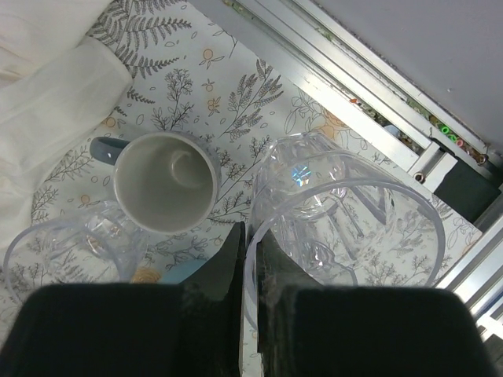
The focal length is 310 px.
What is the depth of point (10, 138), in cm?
22.0
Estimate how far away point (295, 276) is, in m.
0.085
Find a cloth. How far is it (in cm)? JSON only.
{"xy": [53, 106], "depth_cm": 23.7}
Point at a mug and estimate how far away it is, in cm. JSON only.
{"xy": [167, 172], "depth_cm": 27.3}
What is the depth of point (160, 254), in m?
0.307
